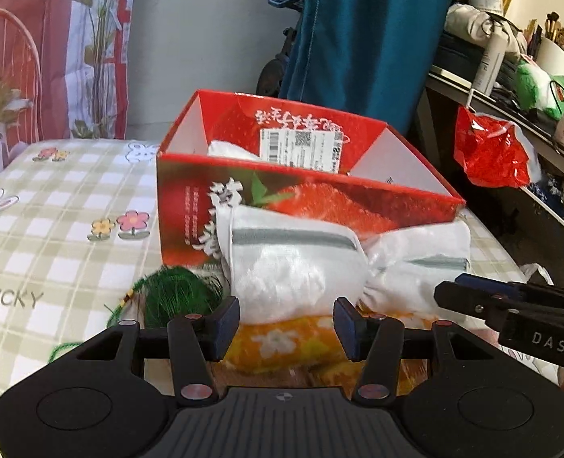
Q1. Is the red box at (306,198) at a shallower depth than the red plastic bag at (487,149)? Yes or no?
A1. Yes.

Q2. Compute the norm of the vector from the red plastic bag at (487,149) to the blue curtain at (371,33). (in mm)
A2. 300 millimetres.

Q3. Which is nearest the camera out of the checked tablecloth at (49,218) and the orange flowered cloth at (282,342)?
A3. The orange flowered cloth.

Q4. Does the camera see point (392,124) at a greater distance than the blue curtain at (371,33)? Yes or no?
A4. Yes.

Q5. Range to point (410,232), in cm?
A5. 28.3 centimetres.

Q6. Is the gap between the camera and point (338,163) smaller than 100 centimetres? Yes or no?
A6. Yes.

